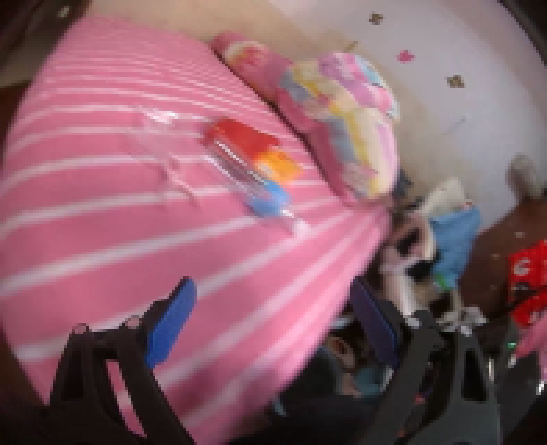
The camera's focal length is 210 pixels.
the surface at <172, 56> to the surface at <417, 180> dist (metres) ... 1.878
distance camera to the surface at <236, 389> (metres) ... 0.185
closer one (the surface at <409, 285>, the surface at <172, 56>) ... surface at <172, 56>
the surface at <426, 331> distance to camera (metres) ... 0.058
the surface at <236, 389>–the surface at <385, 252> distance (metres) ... 1.034
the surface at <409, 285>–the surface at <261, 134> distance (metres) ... 0.998
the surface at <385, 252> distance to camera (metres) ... 0.993
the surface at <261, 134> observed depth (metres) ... 0.406
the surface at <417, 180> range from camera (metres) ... 1.462
